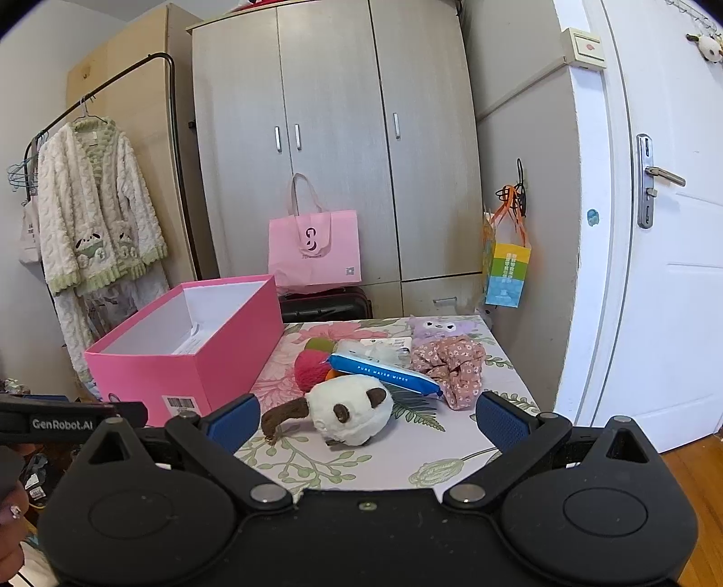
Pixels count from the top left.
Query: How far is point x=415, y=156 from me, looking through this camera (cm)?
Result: ~111.9cm.
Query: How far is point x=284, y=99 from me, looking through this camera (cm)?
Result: ~99.7cm.
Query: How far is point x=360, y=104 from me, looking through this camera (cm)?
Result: ~103.2cm.
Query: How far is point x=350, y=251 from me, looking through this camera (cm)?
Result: ~110.0cm.
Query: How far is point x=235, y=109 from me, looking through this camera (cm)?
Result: ~99.0cm.
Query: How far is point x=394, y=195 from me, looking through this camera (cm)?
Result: ~117.2cm.
